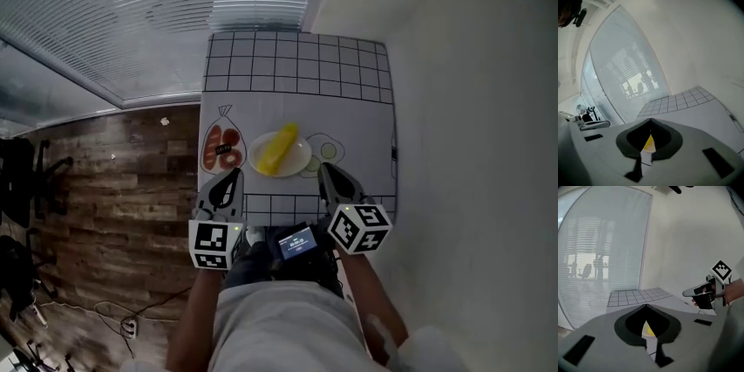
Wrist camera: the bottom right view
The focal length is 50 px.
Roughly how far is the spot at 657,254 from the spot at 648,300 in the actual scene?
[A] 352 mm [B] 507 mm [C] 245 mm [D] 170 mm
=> B
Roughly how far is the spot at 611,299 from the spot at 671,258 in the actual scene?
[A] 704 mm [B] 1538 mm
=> A
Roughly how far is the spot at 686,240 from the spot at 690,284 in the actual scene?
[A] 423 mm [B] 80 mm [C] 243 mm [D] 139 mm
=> A
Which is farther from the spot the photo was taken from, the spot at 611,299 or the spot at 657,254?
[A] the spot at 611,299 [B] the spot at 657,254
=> B
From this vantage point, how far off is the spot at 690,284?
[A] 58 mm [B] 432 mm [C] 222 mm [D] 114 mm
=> B
